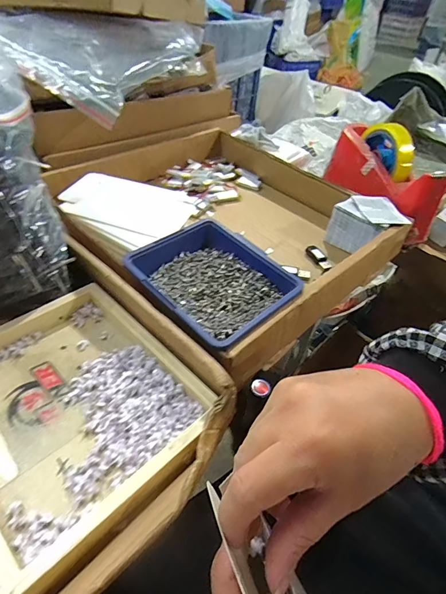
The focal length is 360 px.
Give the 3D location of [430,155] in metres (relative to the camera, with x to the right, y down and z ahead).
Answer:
(0.728, -0.497, 1.244)

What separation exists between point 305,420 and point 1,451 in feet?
0.75

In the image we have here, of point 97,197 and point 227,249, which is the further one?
point 97,197

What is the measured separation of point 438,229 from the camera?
0.78 metres

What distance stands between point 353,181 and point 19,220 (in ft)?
1.52

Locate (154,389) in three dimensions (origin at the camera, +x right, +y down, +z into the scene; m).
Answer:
(-0.057, 0.078, 0.297)

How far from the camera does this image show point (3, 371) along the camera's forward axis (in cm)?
30.6

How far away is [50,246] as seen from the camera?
0.34m

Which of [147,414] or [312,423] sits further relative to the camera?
[147,414]

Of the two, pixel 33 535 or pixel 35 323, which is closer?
pixel 33 535

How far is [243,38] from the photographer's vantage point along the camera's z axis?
146.7 centimetres

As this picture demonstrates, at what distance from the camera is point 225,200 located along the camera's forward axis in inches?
21.83

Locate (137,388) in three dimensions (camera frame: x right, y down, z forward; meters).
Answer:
(-0.072, 0.077, 0.299)

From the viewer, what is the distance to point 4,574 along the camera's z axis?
196mm

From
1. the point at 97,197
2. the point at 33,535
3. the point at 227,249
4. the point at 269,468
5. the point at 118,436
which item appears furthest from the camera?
the point at 97,197

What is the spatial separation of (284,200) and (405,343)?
1.398 feet

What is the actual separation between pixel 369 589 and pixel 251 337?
267 mm

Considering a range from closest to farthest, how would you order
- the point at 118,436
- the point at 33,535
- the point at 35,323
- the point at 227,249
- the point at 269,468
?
the point at 269,468
the point at 33,535
the point at 118,436
the point at 35,323
the point at 227,249

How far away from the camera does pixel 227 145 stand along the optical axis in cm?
63.3

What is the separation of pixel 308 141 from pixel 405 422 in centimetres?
131.5

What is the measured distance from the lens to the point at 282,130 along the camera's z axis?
138.3cm

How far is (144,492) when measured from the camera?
0.24 m

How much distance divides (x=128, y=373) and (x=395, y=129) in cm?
47.8
